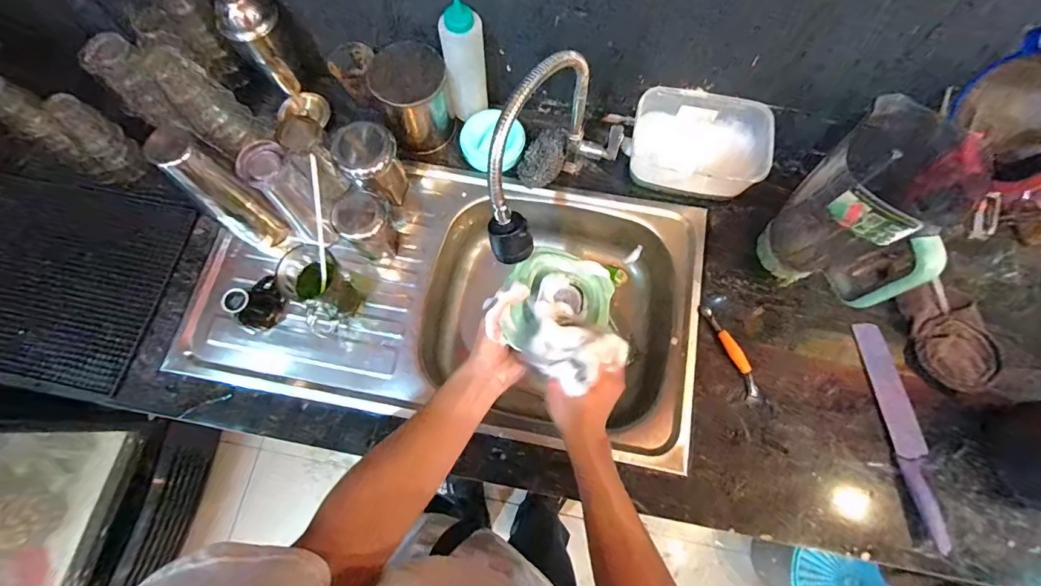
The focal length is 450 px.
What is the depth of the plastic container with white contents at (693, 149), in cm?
69.1
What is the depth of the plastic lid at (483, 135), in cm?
72.3
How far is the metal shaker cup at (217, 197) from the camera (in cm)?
60.9
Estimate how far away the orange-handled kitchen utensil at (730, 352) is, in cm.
63.8
